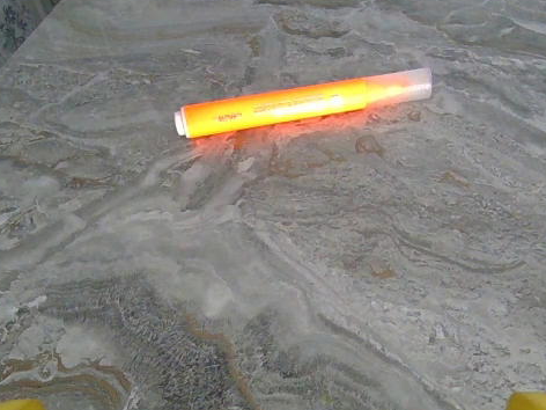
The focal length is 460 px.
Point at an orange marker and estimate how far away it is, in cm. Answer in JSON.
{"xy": [251, 111], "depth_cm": 22.8}
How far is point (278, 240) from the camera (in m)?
0.192
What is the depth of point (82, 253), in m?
0.196
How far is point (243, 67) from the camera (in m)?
0.272
